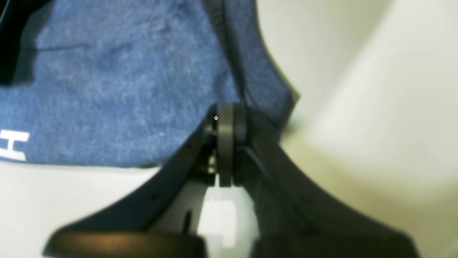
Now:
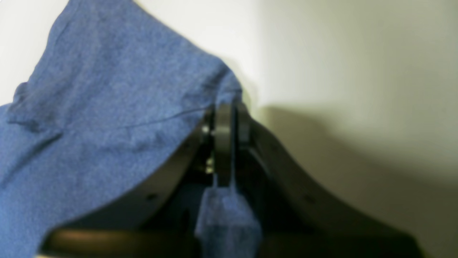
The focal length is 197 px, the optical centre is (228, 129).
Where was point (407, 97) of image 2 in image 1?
out of view
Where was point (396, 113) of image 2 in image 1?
out of view
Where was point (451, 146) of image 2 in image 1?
out of view
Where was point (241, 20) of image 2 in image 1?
out of view
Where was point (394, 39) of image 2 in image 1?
out of view
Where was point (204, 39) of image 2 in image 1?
out of view
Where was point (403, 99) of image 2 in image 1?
out of view
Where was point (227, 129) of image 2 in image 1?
moved
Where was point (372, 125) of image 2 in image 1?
out of view
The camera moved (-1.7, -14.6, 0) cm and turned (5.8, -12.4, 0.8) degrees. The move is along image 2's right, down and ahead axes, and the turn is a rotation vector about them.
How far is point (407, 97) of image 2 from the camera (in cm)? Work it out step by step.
Same point in image 1: out of view, so can't triangulate
Depth ≈ 9.9 cm
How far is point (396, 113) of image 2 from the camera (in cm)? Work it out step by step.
Same point in image 1: out of view, so can't triangulate
Depth ≈ 10.1 cm
